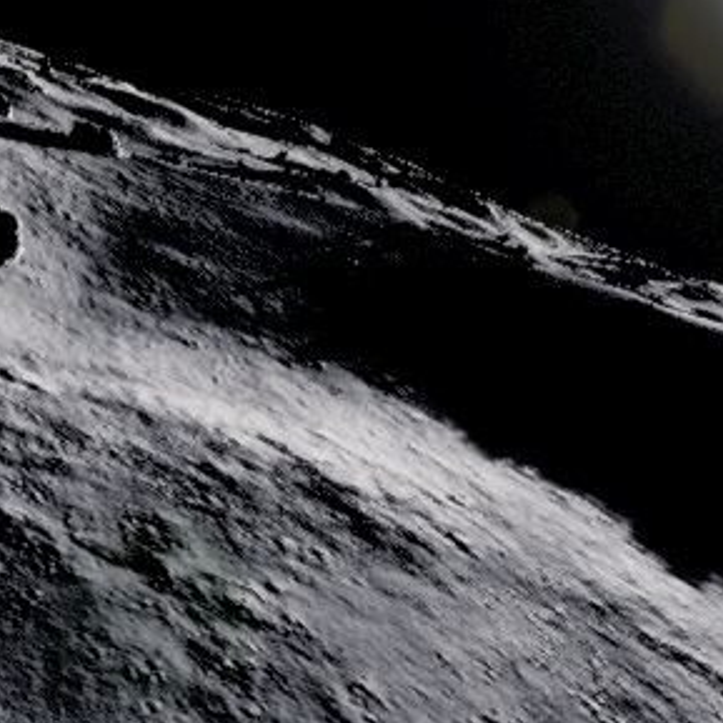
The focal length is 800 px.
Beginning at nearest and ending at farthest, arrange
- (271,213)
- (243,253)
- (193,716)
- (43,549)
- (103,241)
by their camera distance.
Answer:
1. (193,716)
2. (43,549)
3. (103,241)
4. (243,253)
5. (271,213)

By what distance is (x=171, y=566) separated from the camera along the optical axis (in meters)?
18.3

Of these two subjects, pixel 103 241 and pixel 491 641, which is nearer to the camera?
pixel 491 641

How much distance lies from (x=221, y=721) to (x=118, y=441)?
35.7 ft

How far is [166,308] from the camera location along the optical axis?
3884 cm

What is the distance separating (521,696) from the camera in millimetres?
17416

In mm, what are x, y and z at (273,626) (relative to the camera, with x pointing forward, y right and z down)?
(17275, -1652, 5389)

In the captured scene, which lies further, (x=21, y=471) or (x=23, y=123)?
(x=23, y=123)

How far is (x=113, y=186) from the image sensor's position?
171 ft

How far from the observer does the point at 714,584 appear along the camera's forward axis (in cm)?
2775

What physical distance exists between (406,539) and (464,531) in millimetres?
2660

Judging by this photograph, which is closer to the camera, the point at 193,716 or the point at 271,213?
the point at 193,716

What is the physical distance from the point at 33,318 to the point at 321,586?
18.3 metres

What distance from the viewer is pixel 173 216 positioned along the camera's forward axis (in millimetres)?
50796

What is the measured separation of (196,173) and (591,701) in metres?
55.0

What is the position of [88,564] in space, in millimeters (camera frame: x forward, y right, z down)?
(17609, -5399, 4064)

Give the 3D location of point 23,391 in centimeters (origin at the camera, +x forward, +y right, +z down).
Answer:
(2533, -972, 77)

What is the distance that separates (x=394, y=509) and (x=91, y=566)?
961 cm

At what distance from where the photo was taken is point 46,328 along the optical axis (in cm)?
3149

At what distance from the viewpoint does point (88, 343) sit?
3164cm

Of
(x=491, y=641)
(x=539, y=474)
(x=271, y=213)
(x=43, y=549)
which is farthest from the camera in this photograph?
(x=271, y=213)

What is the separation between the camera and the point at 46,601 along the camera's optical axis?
53.1 ft

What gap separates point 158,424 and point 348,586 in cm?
924
